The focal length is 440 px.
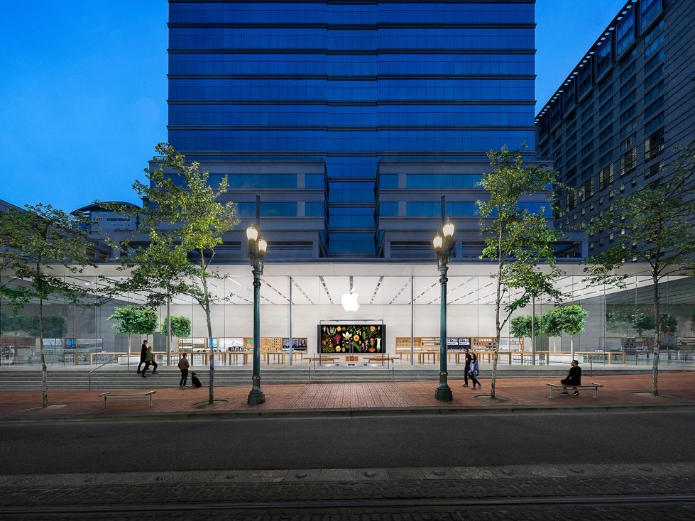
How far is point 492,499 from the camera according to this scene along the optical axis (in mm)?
6455

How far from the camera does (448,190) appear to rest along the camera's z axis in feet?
222

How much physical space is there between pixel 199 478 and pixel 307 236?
62107 mm

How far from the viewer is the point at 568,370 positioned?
21.6 metres

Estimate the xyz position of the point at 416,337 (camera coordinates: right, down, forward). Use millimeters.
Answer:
(5102, 5667, 32337)

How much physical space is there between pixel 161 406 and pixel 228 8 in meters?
83.4

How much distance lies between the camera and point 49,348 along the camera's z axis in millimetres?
24966

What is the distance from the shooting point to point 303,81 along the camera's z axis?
79.6 meters

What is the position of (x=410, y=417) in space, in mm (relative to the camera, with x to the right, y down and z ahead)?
(1825, 4491, 12601)

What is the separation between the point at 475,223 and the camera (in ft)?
217

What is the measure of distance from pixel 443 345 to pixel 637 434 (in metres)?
6.22

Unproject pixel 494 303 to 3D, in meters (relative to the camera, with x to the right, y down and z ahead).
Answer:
(10.80, 3.14, 32.07)

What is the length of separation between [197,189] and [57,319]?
54.0 ft

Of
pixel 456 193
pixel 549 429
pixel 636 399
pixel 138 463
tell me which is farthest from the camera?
pixel 456 193

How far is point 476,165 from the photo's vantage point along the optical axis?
67773 mm

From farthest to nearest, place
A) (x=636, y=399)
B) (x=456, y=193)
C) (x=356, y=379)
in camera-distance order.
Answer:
(x=456, y=193) → (x=356, y=379) → (x=636, y=399)

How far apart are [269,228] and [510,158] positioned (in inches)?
2215

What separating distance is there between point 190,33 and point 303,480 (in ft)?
289

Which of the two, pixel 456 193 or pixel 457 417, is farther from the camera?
pixel 456 193

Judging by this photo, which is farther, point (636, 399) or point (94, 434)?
point (636, 399)

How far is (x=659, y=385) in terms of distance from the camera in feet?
60.0

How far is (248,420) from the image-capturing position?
41.2 feet

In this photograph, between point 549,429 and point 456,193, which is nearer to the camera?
point 549,429
